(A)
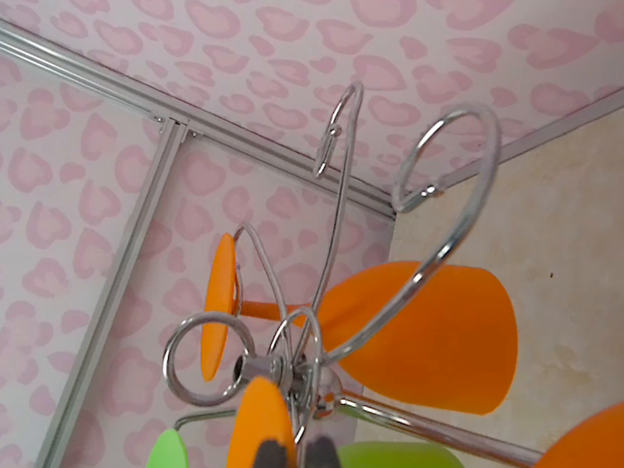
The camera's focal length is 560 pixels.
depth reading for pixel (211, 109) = 87.9 cm
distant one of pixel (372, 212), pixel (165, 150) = pixel (372, 212)
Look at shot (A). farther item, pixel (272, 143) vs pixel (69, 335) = pixel (272, 143)
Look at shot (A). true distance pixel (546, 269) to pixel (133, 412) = 58.1 cm
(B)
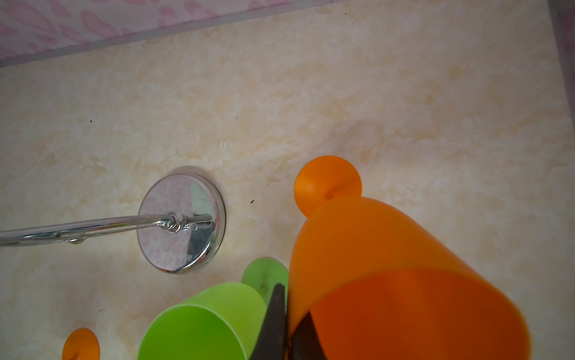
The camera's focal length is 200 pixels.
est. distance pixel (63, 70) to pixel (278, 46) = 47.7 cm
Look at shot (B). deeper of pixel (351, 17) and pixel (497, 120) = pixel (351, 17)
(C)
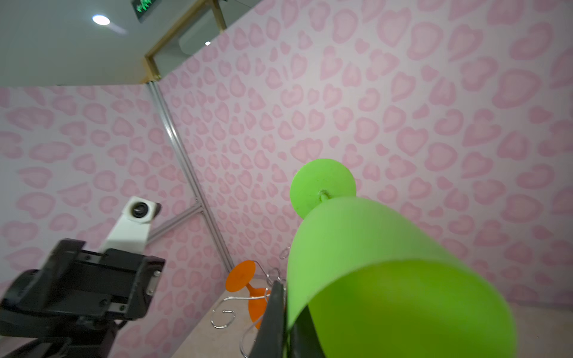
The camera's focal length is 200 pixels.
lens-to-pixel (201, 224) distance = 100.2 cm
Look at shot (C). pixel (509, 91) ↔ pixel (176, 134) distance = 110.0 cm
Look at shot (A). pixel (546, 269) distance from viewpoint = 58.5 cm
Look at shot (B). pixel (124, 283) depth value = 33.3 cm
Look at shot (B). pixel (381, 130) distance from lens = 28.7 cm
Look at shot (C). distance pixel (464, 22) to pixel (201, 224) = 111.4 cm
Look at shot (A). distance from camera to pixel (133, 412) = 81.9 cm
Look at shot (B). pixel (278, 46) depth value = 33.9 cm
